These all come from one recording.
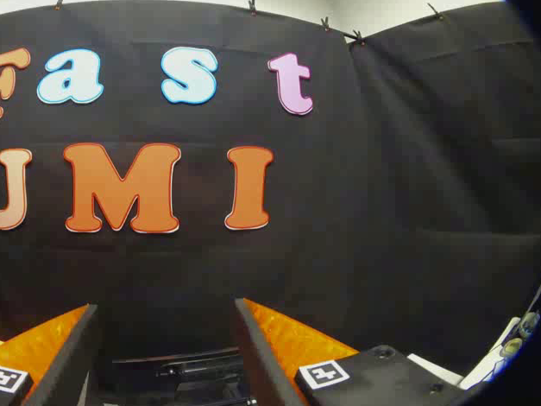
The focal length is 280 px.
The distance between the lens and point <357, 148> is 119.3 cm.
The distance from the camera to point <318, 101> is 110.0 cm.
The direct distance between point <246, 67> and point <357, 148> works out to 61.4 cm.
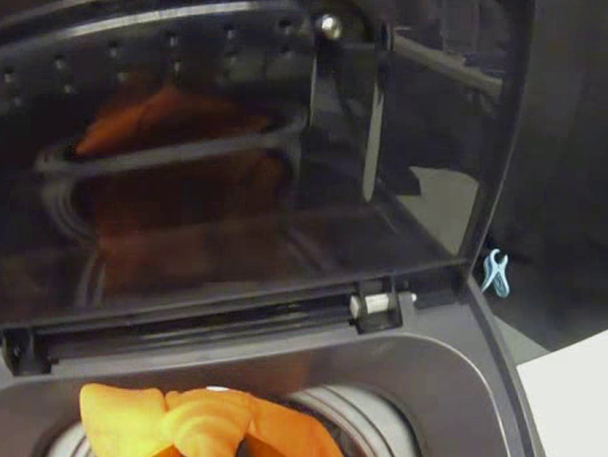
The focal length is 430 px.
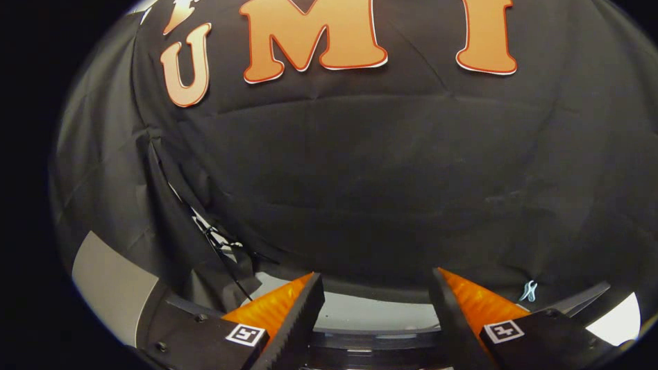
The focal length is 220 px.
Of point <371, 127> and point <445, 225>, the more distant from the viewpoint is point <445, 225>.
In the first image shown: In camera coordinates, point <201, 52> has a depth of 85.0 cm.
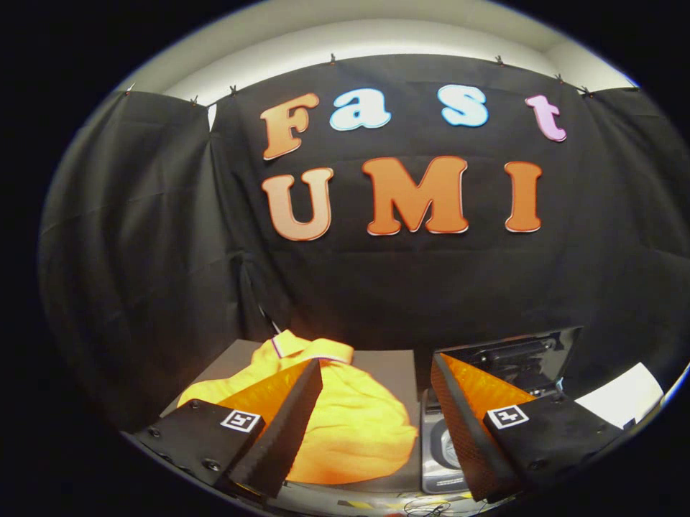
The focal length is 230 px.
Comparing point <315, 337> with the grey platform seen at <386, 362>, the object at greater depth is point <315, 337>.
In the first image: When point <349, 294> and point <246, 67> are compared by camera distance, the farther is point <349, 294>.
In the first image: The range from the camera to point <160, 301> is 86.5 cm.
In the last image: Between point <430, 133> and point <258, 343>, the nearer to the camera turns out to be point <258, 343>.
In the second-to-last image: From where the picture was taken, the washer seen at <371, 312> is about 96.0 cm away.
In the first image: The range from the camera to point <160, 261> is 85.2 cm.
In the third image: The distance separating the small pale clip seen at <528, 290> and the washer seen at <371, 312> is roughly 83.1 cm.
